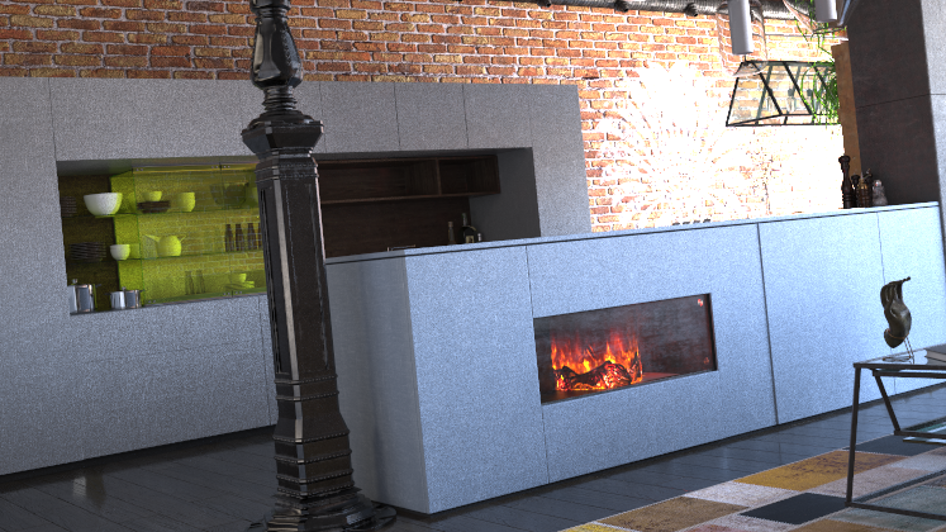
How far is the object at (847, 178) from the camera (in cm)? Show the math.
Opposite edges: (846, 154), (850, 208)
Real span ≈ 26.5 cm
Span in the image = √((850 − 846)² + (208 − 154)²) = 54 px
Focal length ≈ 1120 px
Depth = focal length × real span / span in the image = 1120 × 26.5 / 54 = 549.6 cm
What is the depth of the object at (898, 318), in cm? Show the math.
Opposite edges: (905, 277), (911, 358)
Real span ≈ 22.1 cm
Span in the image = √((911 − 905)² + (358 − 277)²) = 81 px
Depth = focal length × real span / span in the image = 1120 × 22.1 / 81 = 305.6 cm
